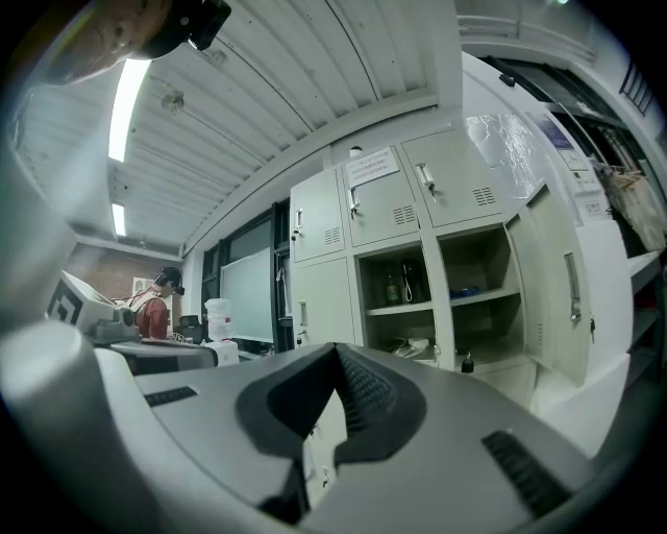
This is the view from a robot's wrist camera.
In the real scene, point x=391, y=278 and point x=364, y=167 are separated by 57.6 centimeters, point to point.
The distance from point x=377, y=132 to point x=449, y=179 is 113.9 centimeters.
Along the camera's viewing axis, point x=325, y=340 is 58.6 centimeters out.
